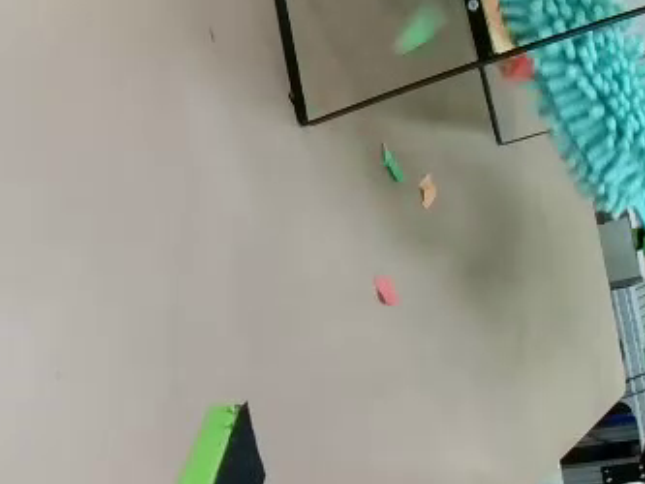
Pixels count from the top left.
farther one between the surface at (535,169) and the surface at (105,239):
the surface at (535,169)
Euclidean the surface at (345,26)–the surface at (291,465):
37.4 cm
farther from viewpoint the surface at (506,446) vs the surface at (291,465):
the surface at (506,446)
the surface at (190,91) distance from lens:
43.1 cm
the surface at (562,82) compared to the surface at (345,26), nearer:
the surface at (562,82)
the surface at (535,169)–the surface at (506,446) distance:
40.5 cm
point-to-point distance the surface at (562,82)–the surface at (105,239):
32.4 cm
